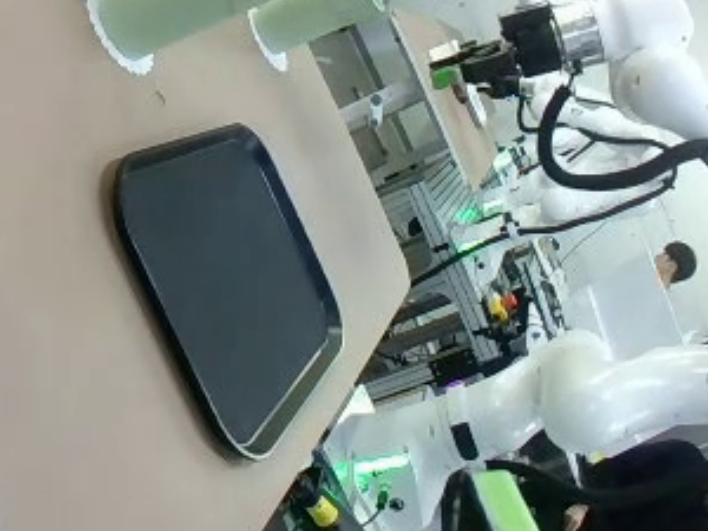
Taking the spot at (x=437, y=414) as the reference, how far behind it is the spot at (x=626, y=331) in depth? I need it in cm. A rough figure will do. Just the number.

165

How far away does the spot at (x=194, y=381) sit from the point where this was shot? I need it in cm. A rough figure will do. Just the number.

62

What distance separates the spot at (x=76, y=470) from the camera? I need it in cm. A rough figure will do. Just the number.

48

